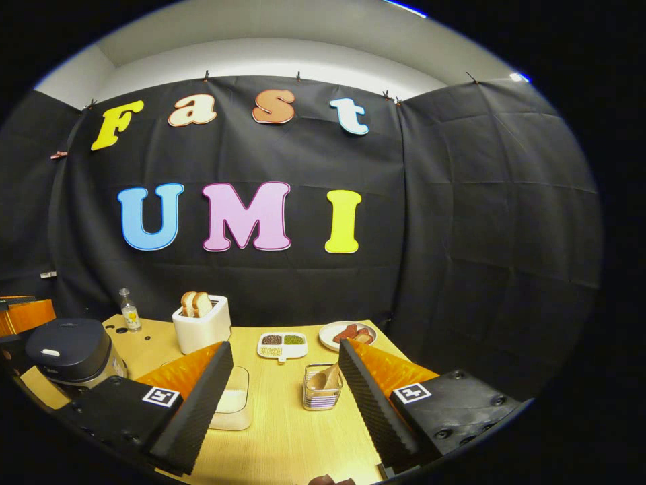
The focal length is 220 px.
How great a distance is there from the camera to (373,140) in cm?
107.6

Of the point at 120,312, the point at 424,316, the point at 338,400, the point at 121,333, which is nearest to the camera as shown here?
the point at 338,400

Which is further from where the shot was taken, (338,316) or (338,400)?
(338,316)

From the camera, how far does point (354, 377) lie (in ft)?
0.330

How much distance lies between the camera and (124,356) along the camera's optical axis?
14.00 inches

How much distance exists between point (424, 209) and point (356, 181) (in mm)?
402

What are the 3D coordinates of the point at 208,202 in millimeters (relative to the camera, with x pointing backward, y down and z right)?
(-764, -188, -449)

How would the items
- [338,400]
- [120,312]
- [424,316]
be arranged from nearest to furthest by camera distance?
[338,400] → [120,312] → [424,316]

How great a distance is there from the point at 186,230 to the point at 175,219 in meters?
0.070

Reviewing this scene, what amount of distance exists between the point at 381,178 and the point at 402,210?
0.221 m

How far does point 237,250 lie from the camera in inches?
32.20

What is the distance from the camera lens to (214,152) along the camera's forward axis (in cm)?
75.5

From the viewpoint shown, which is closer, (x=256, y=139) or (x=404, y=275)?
(x=256, y=139)

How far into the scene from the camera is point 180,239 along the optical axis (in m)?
0.723

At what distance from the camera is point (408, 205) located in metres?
1.125

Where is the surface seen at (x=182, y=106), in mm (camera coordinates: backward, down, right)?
(-657, -758, -618)

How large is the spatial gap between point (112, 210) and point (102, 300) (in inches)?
19.77

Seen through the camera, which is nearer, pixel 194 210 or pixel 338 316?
pixel 194 210

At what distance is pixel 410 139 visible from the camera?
1.145 m

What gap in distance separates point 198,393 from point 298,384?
1.662 ft

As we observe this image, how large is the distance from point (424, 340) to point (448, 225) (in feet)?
2.170

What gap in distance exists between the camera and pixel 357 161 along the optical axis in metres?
1.028

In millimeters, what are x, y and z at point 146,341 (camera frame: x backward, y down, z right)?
(-483, 401, -595)
